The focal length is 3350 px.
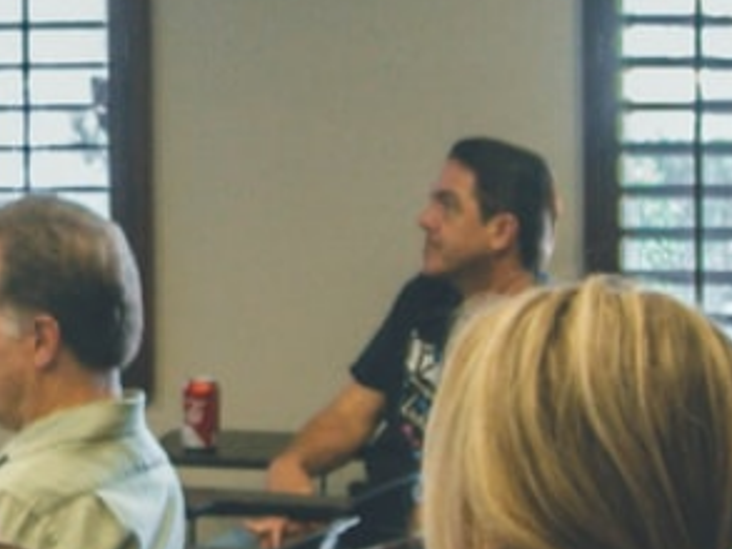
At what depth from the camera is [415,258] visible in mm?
6213

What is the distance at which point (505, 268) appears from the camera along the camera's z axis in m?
5.57

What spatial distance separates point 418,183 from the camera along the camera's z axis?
620 cm

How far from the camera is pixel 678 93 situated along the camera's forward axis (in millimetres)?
6118

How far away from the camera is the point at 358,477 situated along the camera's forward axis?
6.28m

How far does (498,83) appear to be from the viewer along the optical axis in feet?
20.2

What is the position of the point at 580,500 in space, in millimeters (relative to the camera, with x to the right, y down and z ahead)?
(136, 144, 2143)

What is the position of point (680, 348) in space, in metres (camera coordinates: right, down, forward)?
(0.20, 0.05, 2.18)

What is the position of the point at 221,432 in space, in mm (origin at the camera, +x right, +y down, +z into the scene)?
(-263, 287, 6059)

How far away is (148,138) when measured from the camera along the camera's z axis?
629 centimetres

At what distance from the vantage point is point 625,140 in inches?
242

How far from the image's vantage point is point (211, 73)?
20.5 ft
